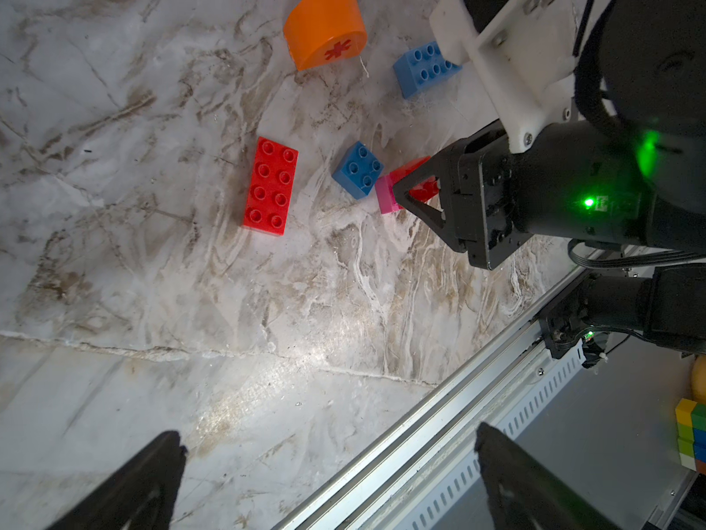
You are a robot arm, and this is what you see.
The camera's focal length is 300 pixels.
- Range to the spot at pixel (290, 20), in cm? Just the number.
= 23.6
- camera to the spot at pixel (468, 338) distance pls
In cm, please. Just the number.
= 35.2
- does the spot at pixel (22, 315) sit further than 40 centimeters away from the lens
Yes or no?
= no
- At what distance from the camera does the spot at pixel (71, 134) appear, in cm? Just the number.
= 18.1
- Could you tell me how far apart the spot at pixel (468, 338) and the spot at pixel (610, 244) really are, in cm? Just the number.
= 21.0
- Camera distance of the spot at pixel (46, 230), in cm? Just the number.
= 17.5
